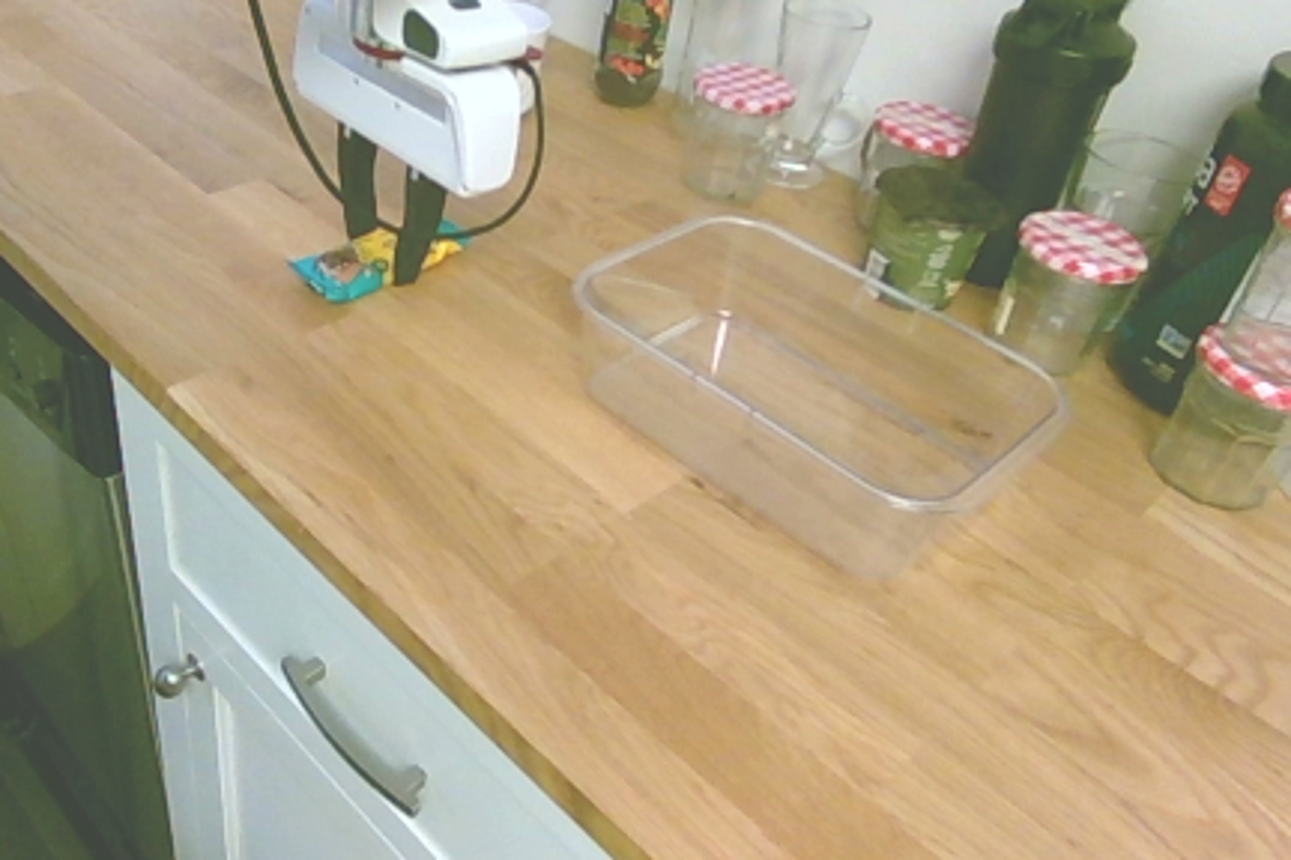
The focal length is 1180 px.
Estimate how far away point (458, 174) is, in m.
0.715
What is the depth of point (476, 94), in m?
0.689
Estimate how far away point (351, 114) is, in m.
0.786
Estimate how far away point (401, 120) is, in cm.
74.5
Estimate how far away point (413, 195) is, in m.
0.771
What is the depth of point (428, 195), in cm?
76.4
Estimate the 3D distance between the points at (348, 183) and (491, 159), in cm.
15.3
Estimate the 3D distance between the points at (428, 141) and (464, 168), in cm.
3.8
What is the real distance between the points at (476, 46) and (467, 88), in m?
0.024
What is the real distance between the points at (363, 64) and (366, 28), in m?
0.058
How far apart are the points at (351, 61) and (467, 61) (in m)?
0.127
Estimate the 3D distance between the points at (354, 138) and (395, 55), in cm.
9.3
